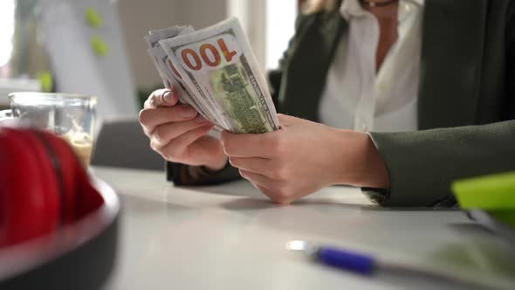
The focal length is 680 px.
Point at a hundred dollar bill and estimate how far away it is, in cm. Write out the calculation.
Location: (223, 76)
Opposite edges: (188, 33), (270, 131)
Span in the image = √((270 − 188)² + (131 − 33)²) = 128 px
Actual span ≈ 10.8 cm
Distance from the camera = focal length × actual span ÷ span in the image = 680 × 10.8 ÷ 128 = 57.4 cm
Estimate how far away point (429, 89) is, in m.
0.831
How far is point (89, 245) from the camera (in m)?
0.398
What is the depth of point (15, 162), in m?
0.403
